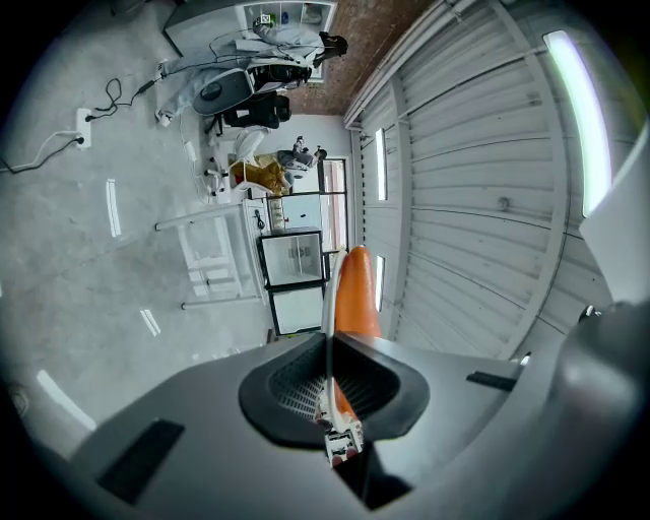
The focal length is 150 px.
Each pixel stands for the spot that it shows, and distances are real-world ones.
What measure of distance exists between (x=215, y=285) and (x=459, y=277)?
2917 millimetres

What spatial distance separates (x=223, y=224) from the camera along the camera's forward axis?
961mm

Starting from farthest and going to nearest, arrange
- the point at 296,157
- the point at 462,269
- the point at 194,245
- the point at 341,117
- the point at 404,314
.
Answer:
the point at 341,117 → the point at 404,314 → the point at 296,157 → the point at 462,269 → the point at 194,245

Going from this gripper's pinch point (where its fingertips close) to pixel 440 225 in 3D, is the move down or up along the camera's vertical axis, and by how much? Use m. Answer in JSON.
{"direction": "up", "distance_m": 0.482}

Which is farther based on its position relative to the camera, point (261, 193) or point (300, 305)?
point (261, 193)

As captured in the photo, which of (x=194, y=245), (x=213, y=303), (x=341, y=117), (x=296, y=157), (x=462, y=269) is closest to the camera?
(x=213, y=303)

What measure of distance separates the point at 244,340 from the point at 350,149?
15.554 ft

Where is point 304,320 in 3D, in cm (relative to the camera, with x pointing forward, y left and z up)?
(117.5, 17.4, -49.9)

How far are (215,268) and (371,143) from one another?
3765 mm

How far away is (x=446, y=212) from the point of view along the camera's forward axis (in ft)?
5.21

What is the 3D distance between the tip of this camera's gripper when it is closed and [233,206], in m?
1.06

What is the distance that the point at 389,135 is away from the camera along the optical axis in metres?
2.22

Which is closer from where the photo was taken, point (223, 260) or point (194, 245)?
point (194, 245)

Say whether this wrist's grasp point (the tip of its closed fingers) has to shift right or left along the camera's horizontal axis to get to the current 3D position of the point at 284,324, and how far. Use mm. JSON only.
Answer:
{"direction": "left", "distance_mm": 329}

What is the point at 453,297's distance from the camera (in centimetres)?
163.0

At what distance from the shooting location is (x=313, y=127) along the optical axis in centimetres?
312.5

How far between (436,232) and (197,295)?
2.89 m

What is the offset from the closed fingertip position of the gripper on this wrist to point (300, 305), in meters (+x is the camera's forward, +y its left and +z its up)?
(1.052, 0.209, -0.313)

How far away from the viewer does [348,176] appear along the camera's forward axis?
12.354ft

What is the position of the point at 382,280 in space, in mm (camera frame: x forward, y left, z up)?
(2758, -1060, -419)

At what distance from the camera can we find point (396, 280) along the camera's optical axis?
2.54 m

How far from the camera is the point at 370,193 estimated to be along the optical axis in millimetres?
3418

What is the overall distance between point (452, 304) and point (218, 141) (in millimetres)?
3694

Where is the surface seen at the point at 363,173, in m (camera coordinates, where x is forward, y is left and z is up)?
(3.571, -0.953, 2.190)

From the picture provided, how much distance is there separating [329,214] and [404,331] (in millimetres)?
3376

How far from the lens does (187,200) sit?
1.14 m
